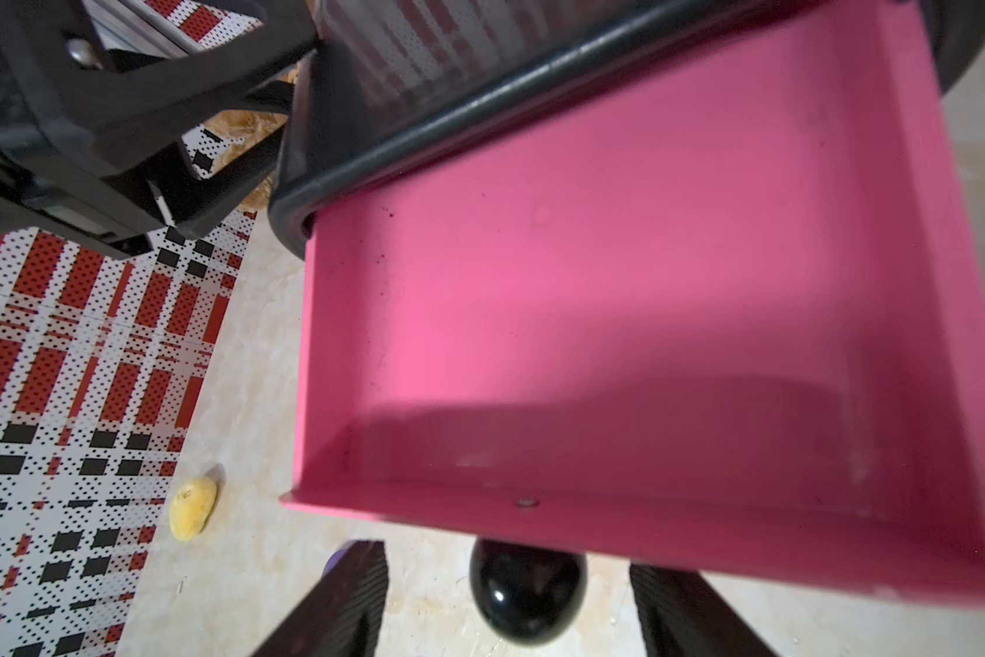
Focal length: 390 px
Operator: how far left or right do the fingers have to go to be in line with the open drawer at pixel (607, 304)
Robot: 2.9 cm right.
Operator: Would the open drawer at pixel (607, 304) remain out ahead of the end effector after it moves 6 cm forward? Answer yes or no.
Robot: No.
Operator: Which one, up or down in the camera frame, makes the tool point straight at the open drawer at pixel (607, 304)?
Robot: Up.
